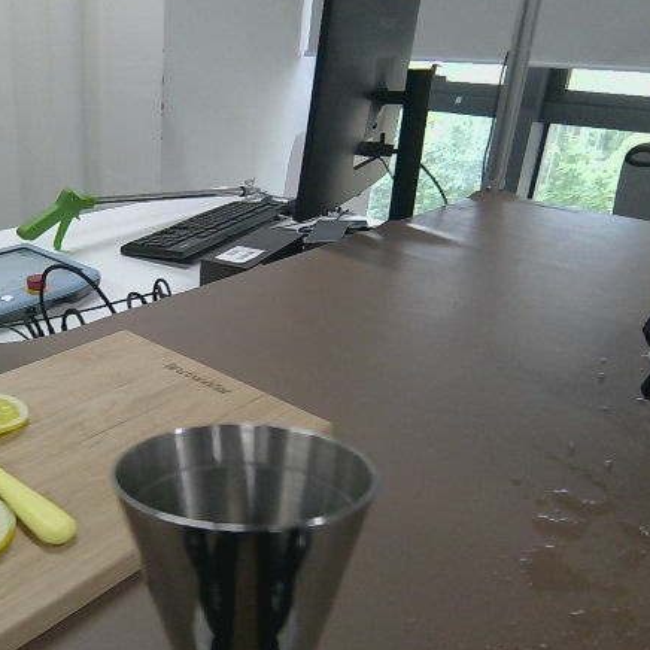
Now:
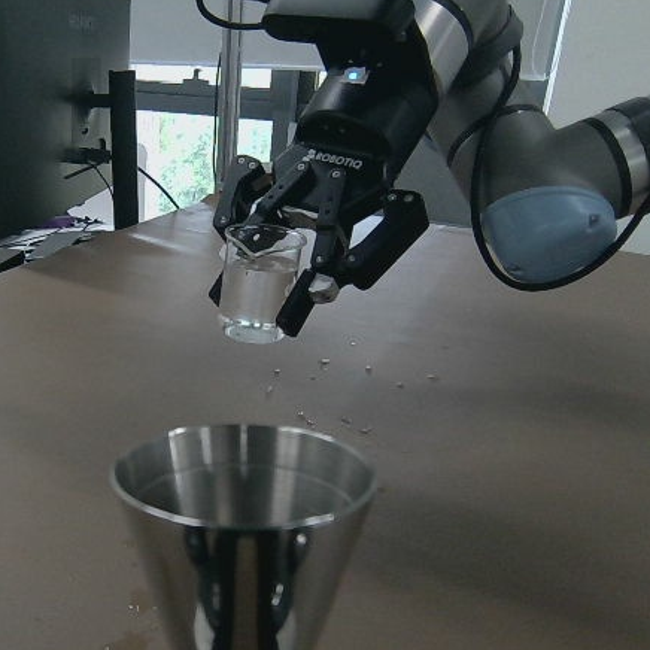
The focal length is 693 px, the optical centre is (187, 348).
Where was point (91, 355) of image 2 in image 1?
[419, 329]
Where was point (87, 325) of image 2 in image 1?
[403, 303]
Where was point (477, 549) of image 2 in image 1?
out of view
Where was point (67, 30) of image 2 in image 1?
[377, 31]
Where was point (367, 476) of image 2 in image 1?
on the gripper
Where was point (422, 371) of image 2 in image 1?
out of view
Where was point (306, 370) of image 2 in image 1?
[635, 363]
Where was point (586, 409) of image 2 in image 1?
out of view
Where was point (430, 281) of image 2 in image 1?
out of view
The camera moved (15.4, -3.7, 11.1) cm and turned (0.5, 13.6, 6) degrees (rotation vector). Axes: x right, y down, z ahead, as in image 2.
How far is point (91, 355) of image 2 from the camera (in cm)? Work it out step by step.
Same point in image 1: (419, 329)
Lens distortion: small
Corrected for the turn = (419, 329) rotated by (-0.5, -13.6, -6) degrees = (244, 321)
Parallax in x = 244 - 91 = 153 px
Pixels from centre = 244 - 187 = 57 px
Depth = (focal length × move right - pixels from centre × move ahead) / parallax = (693 × 15.4 - 57 × 11.1) / 153 = (10672.2 - 632.7) / 153 = 10039.5 / 153 = 65.6 cm
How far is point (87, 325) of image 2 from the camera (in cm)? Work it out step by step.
Same point in image 1: (403, 303)
Lens distortion: small
Corrected for the turn = (403, 303) rotated by (-0.5, -13.6, -6) degrees = (227, 298)
Parallax in x = 227 - 87 = 140 px
Pixels from centre = 227 - 187 = 40 px
Depth = (focal length × move right - pixels from centre × move ahead) / parallax = (693 × 15.4 - 40 × 11.1) / 140 = (10672.2 - 444) / 140 = 10228.2 / 140 = 73.1 cm
